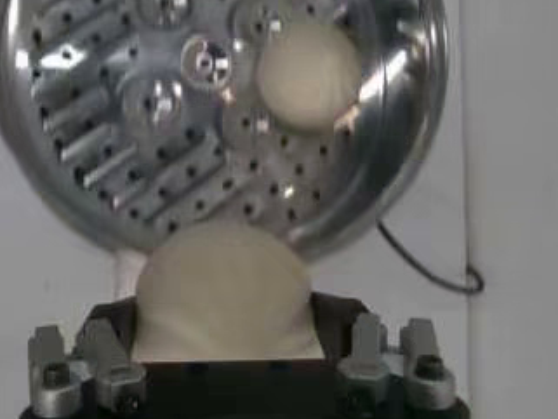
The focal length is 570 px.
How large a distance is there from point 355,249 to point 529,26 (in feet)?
1.051

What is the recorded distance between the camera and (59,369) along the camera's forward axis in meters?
0.150

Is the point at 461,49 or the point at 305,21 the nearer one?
the point at 305,21

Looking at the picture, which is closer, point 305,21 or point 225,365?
point 225,365

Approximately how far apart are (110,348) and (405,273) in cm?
48.2

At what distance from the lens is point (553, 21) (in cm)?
67.1

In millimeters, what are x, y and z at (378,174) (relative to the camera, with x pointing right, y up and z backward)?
(64, 23, -392)

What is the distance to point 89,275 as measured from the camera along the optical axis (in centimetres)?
51.4

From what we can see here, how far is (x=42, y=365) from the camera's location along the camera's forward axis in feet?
0.501

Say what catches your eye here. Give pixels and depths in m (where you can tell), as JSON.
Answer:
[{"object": "cream-white baozi", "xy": [221, 289], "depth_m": 0.222}, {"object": "steamer", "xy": [211, 49], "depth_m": 0.409}, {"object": "black cord", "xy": [444, 282]}]

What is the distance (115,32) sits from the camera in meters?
0.389

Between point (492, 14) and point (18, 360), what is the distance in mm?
602

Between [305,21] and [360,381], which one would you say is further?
[305,21]

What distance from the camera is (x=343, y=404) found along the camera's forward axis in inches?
6.16

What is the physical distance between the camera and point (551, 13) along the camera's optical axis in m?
0.670

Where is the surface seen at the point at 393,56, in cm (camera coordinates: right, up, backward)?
(7.9, 10.8, -41.2)

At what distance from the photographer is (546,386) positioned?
0.635m

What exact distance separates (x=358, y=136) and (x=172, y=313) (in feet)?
0.827
